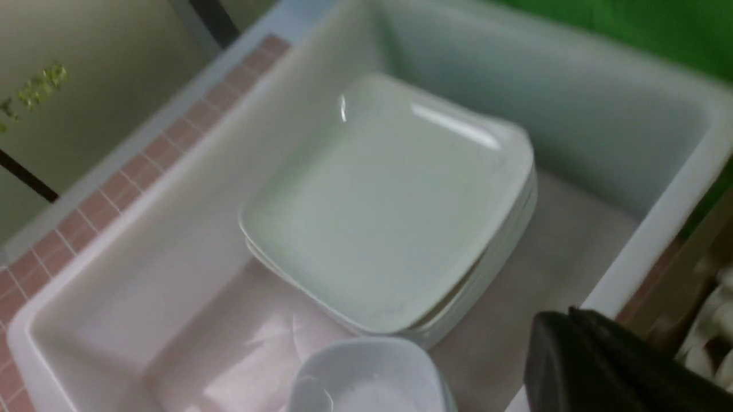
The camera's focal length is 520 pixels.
> From the viewpoint of this shot, is the spot at pixel (497, 239) under 0.89 m away? Answer yes or no.
Yes.
> Checking: how far is the spot at pixel (4, 301) from my camera right now? (Unit: m) Answer in a sentence.
Its depth is about 0.679 m.
> Taking depth into account, what's the distance between the small bluish-white dish at (367, 378) and the spot at pixel (320, 181)? (Unit: m) Tell me briefly.
Roughly 0.226 m in a straight line.
> What is the distance between the camera and the spot at pixel (707, 163)? (Unit: m) Answer in a sentence.
I'd estimate 0.354 m.
